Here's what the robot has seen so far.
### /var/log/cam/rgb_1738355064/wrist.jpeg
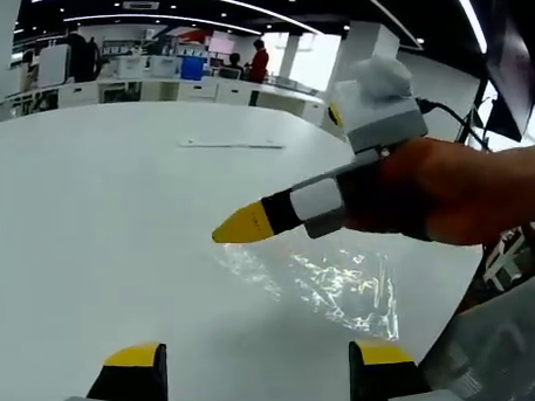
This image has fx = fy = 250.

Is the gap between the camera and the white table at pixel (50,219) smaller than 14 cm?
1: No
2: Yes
1

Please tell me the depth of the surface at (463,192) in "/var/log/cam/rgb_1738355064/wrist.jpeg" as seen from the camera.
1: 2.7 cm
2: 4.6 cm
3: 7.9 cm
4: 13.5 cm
4

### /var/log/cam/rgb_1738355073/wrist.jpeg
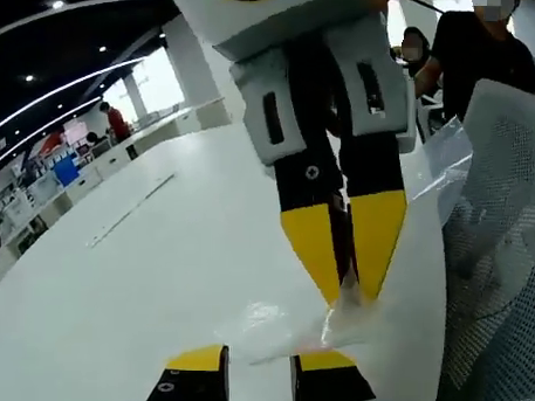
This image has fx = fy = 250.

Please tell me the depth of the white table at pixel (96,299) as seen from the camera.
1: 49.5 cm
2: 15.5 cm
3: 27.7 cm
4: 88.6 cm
3

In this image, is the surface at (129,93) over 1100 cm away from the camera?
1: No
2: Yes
1

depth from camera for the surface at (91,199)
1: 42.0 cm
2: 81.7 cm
2

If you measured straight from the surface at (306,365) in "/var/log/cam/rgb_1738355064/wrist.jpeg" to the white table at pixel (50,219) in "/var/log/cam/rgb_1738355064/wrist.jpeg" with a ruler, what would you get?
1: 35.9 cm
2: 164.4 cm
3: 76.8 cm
1

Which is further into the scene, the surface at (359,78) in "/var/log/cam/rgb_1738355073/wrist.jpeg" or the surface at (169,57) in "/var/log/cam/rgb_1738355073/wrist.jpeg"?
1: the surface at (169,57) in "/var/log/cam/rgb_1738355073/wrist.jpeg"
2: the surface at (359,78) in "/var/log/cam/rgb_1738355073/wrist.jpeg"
1

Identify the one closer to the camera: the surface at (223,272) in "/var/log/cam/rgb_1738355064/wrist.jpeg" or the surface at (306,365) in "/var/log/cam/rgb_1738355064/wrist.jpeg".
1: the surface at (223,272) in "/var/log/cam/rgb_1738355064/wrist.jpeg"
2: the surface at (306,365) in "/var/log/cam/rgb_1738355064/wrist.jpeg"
2

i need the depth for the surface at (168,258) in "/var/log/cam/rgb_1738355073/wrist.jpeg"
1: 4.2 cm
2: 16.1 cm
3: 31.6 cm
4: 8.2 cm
3

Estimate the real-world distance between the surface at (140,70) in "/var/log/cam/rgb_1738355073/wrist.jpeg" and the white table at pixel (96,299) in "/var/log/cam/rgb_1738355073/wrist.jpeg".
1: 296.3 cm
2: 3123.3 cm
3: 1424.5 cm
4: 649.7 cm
4

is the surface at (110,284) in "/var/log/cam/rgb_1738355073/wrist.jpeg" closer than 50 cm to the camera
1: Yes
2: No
1

